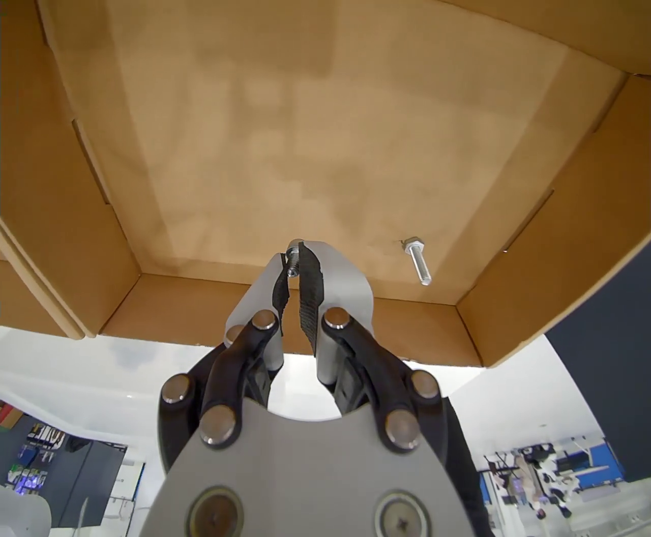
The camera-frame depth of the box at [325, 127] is 0.13 meters.
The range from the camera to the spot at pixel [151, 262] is 0.21 meters.
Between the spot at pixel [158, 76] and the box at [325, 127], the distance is 0.09 meters.
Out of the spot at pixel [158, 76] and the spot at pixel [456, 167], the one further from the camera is the spot at pixel [456, 167].
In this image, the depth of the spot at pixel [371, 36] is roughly 0.11 meters.
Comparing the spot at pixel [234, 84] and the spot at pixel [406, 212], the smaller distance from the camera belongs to the spot at pixel [234, 84].
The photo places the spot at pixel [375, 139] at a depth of 0.14 meters.
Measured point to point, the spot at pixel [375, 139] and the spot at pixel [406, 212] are 0.06 meters apart.
